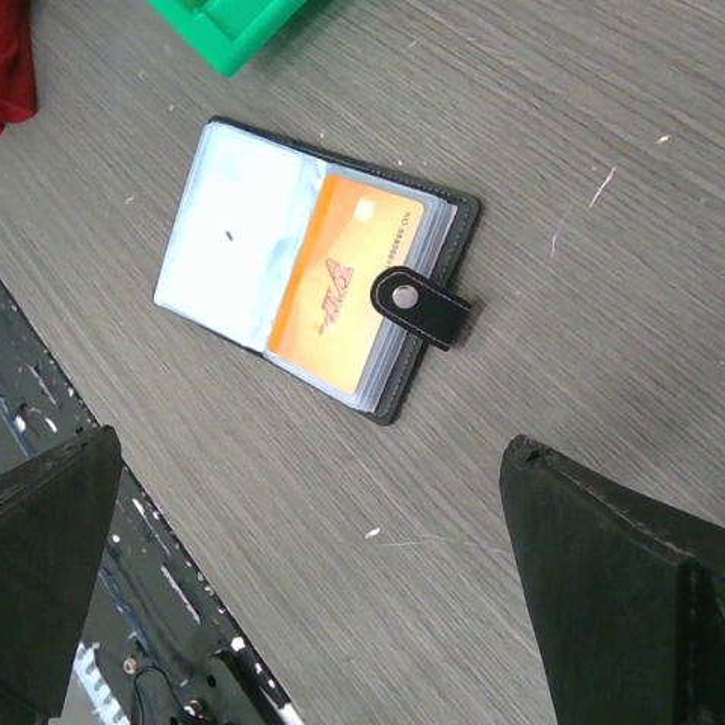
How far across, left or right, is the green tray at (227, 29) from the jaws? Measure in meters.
From here, 0.04 m left.
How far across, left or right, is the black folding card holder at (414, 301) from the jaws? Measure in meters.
From here, 0.04 m right.
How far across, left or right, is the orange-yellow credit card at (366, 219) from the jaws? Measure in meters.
From here, 0.02 m right.
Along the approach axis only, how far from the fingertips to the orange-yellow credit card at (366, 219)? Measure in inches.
Roughly 6 in.
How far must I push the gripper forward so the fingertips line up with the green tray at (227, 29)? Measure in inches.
Looks like 9 in.
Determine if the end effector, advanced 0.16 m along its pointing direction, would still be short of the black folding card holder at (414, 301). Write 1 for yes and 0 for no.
0
